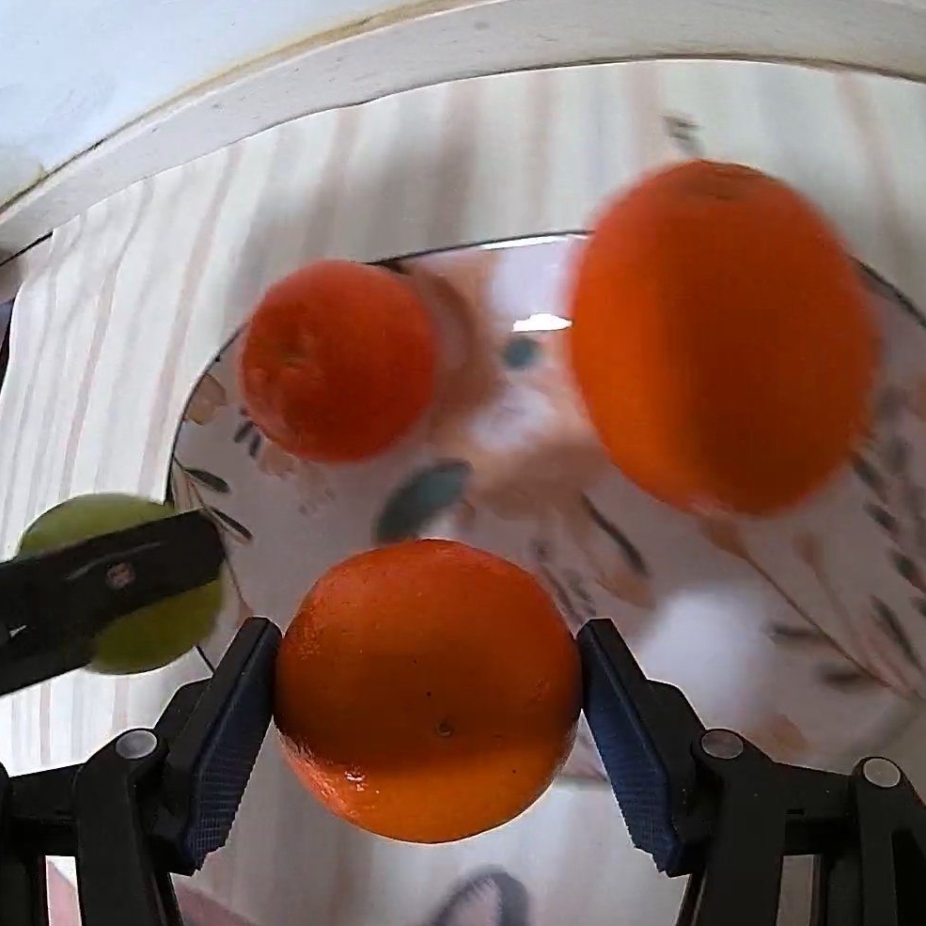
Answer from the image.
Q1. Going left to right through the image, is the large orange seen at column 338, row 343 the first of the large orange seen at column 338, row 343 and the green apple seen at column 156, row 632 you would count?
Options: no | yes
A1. no

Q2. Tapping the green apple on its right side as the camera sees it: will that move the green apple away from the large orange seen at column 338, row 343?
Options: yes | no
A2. yes

